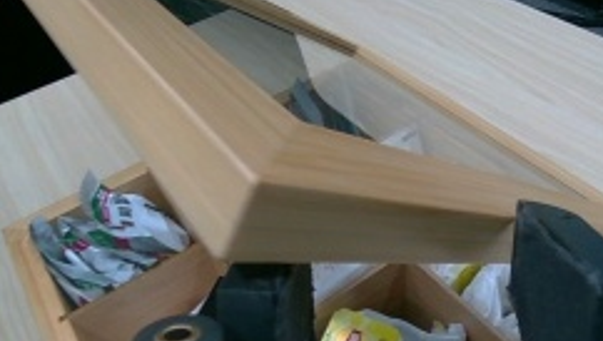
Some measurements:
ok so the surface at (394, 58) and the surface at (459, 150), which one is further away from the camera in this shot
The surface at (394, 58).
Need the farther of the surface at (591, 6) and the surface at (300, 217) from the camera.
The surface at (591, 6).
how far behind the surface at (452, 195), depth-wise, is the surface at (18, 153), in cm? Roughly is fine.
Around 38 cm.
